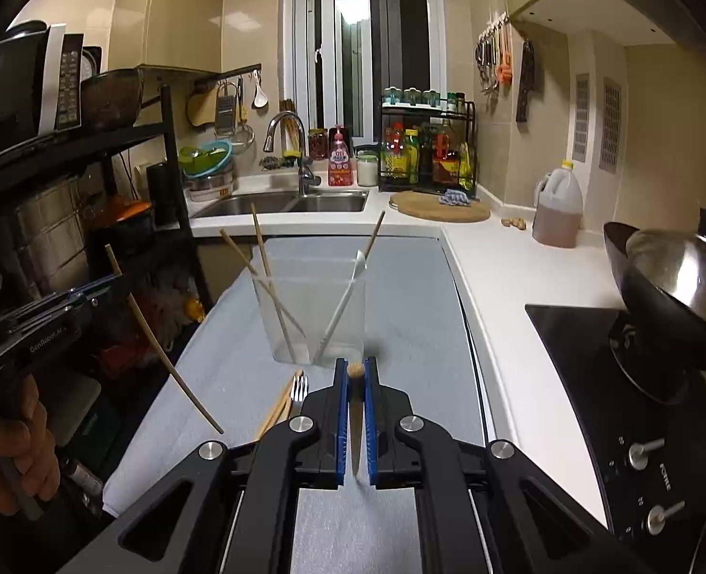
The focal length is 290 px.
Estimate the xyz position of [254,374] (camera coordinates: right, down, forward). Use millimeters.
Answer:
(-150, 131, 411)

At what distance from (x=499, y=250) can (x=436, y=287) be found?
0.218 metres

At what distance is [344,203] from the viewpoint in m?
1.184

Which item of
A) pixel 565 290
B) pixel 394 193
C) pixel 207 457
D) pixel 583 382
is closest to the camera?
pixel 207 457

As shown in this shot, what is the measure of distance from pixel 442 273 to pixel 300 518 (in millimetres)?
554

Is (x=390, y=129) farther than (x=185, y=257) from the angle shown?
Yes

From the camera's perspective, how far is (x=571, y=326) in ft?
1.262

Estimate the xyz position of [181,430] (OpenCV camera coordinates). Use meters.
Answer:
(-0.233, 0.192, 0.310)

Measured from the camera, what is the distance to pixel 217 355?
441mm

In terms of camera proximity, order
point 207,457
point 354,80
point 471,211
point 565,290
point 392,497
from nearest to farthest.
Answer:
1. point 207,457
2. point 392,497
3. point 565,290
4. point 471,211
5. point 354,80

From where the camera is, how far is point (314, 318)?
1.282ft

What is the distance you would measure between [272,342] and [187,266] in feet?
2.311

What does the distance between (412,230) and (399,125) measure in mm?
550

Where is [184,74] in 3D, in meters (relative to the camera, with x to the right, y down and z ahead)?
(-0.767, -0.979, 0.904)

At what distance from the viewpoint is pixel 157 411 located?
0.332 m

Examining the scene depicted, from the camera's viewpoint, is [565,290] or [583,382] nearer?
[583,382]

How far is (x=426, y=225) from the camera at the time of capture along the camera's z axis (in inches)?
31.33

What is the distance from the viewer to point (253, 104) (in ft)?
3.768

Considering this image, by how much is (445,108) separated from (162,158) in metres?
1.268

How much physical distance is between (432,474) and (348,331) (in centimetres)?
34.3

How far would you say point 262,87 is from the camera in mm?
1102

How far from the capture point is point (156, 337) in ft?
2.612

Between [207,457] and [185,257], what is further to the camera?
[185,257]
